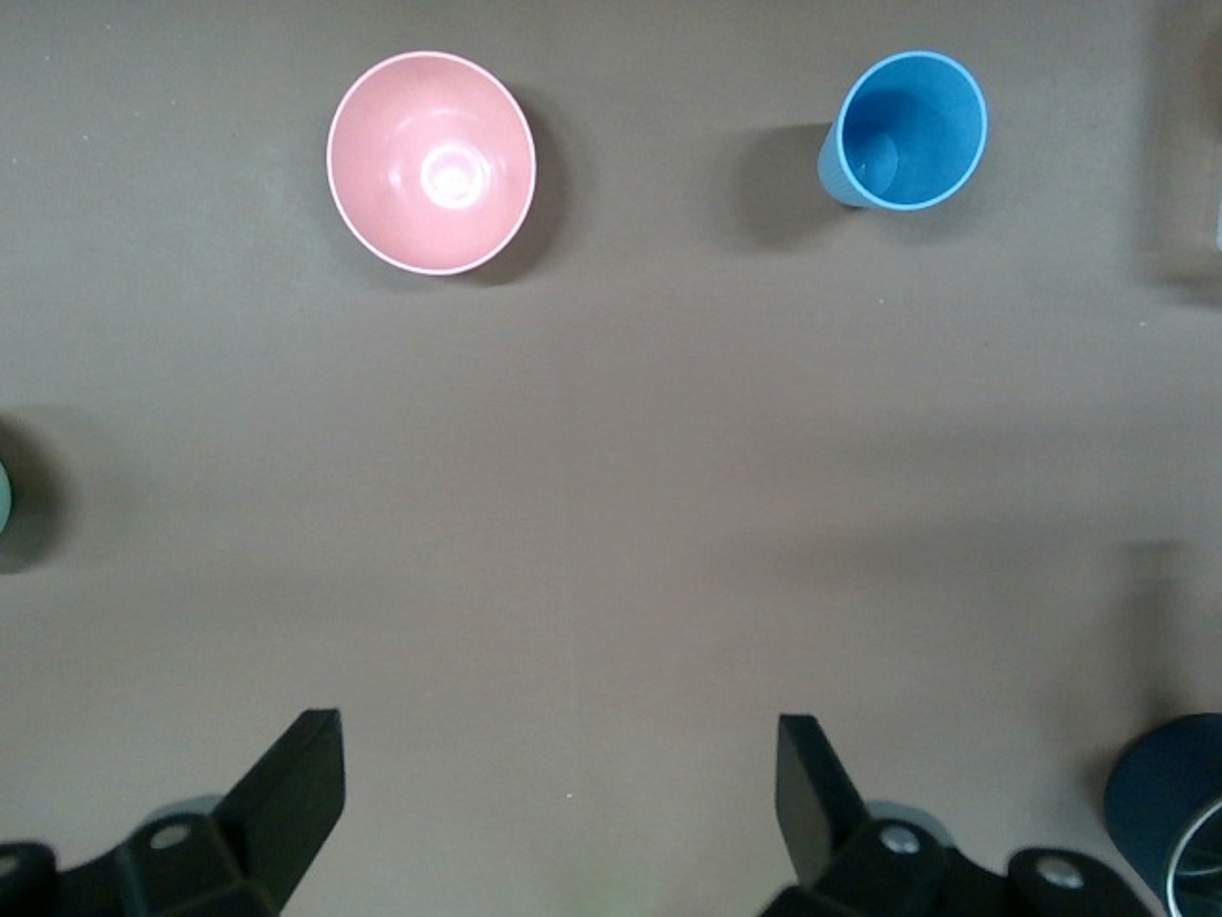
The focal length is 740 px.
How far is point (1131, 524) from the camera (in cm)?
55.8
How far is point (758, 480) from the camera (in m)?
0.56
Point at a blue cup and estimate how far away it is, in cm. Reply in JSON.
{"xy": [909, 132], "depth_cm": 47.8}
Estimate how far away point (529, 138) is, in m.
0.47
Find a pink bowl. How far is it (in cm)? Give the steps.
Position in the image: (430, 144)
Opposite edges: (353, 85), (508, 240)
Size in the image = sqrt((508 - 353)^2 + (240 - 85)^2) = 219 px
True size ≈ 13.5 cm
Depth = focal length * true size / size in the image = 740 * 13.5 / 219 = 45.6 cm
